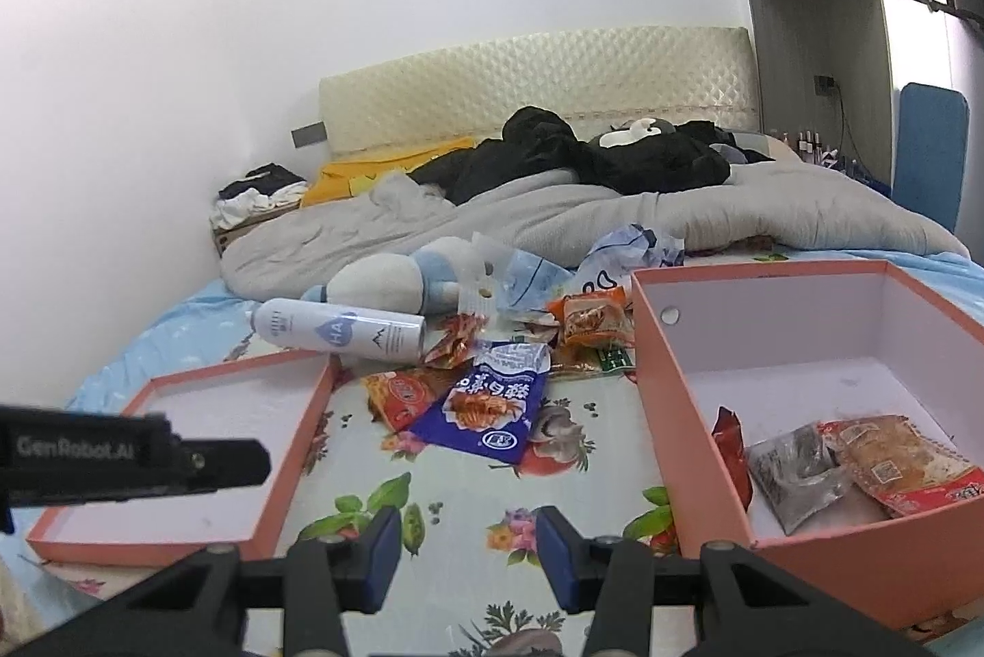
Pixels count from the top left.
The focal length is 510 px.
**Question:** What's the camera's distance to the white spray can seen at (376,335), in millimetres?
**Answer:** 575 millimetres.

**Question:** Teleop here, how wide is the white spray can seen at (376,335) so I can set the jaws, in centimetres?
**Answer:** 5.5 centimetres.

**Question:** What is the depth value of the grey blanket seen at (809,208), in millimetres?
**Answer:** 684 millimetres.

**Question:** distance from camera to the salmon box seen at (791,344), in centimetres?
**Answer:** 45.4 centimetres.

